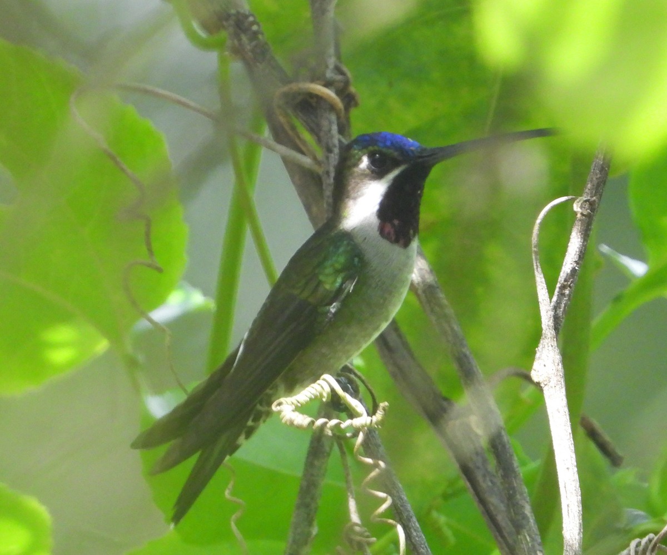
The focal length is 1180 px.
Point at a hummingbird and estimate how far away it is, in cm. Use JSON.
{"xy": [314, 306], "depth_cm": 25.5}
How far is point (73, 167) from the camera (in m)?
0.296
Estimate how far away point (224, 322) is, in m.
0.286
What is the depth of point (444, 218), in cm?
28.4
